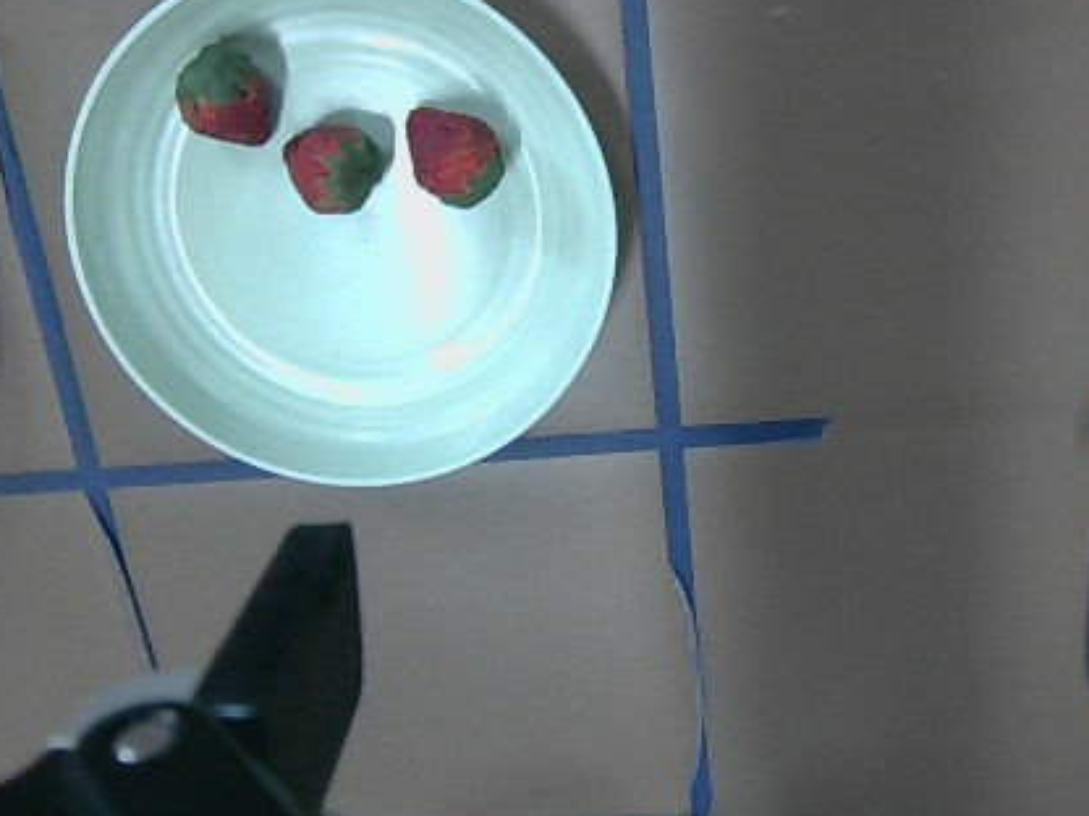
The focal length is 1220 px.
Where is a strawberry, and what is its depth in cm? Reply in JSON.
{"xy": [451, 145], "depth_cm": 41.7}
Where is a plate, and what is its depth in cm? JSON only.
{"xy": [378, 346], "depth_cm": 46.7}
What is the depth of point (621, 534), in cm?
50.0
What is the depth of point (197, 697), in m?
0.11
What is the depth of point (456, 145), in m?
0.42
